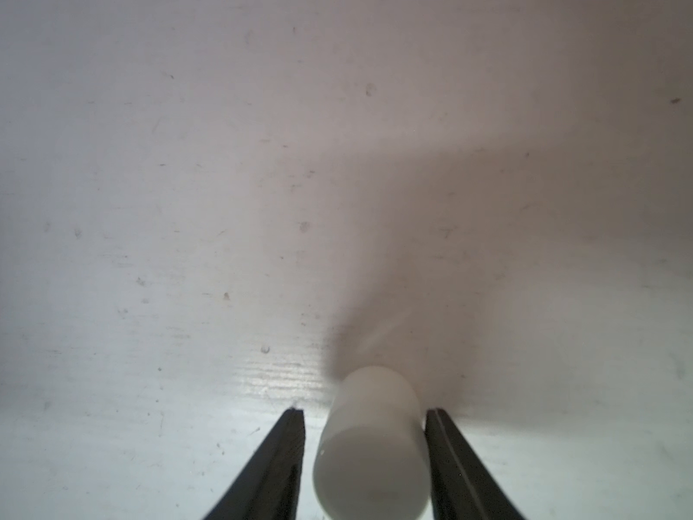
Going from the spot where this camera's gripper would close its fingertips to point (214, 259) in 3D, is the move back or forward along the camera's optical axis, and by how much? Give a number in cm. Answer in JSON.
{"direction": "forward", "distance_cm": 2.0}

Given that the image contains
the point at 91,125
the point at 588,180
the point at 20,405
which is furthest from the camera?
the point at 20,405

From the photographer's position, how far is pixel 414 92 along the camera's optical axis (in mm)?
99

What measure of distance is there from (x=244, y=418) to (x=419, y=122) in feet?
0.418

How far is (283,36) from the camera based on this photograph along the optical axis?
10.2 centimetres

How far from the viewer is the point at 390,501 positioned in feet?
0.272

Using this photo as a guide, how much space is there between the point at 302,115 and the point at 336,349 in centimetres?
8.2

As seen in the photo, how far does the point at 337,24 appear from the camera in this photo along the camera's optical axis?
0.099 m

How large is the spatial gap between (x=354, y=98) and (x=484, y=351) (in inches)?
3.84

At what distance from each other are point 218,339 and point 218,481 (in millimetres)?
59

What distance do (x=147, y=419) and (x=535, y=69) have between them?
194 millimetres

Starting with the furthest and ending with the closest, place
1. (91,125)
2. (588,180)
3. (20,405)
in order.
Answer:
(20,405), (91,125), (588,180)

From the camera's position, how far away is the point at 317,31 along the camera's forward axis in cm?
10.0

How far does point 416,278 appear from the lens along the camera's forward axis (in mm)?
107

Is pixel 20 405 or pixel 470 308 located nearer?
pixel 470 308

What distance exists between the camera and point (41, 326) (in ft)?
0.427

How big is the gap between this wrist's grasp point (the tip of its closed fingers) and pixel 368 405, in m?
0.009

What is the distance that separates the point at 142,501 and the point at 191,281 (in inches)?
3.85

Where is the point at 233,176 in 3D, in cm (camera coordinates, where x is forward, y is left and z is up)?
(11.0, 4.1, 2.9)

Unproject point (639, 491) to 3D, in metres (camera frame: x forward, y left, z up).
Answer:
(0.104, -0.110, -0.081)

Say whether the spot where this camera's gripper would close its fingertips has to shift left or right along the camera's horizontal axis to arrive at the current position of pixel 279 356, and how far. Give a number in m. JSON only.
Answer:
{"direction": "left", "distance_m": 0.032}

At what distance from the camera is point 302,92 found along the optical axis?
4.08 inches

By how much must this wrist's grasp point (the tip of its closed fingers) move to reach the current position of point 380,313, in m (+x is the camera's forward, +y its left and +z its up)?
(0.015, -0.007, 0.031)

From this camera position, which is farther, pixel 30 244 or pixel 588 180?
pixel 30 244

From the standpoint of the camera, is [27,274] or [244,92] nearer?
[244,92]

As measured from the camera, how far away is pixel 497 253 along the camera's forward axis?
0.333 ft

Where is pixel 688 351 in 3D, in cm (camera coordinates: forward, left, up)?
(9.6, -11.9, -3.0)
